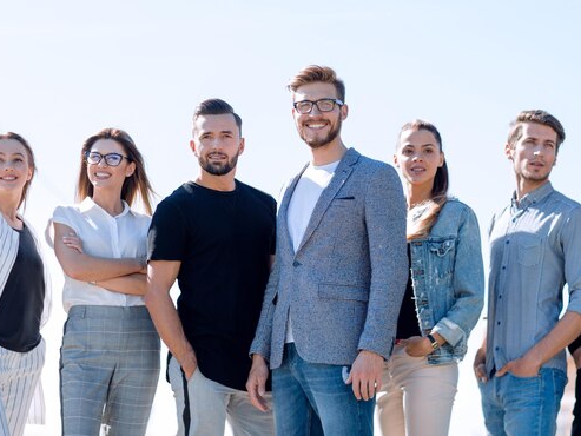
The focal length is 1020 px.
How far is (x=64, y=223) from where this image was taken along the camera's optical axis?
6.08 meters

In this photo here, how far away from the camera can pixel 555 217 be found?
5.25 metres

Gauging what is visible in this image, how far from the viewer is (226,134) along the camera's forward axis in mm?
5719

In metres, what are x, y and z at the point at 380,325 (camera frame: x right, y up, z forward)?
(0.41, -0.49, 4.66)

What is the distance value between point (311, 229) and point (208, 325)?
95cm

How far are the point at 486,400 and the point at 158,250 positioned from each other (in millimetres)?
1923

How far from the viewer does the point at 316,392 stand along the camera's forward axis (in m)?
4.77

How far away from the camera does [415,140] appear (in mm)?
5670

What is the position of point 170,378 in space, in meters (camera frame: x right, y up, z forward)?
(-0.65, -0.88, 5.57)

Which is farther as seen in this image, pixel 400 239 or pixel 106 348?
pixel 106 348

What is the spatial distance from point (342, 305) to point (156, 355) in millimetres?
1630

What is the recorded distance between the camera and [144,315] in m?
5.98

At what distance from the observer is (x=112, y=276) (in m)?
5.84

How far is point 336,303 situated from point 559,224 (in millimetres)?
1288

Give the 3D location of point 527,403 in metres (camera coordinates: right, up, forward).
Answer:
(1.18, -0.93, 5.07)

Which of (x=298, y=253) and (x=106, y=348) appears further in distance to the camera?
(x=106, y=348)

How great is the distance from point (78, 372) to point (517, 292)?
2.49m

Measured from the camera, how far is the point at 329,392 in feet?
15.5

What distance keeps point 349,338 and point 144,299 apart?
155 cm

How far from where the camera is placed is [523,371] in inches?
201
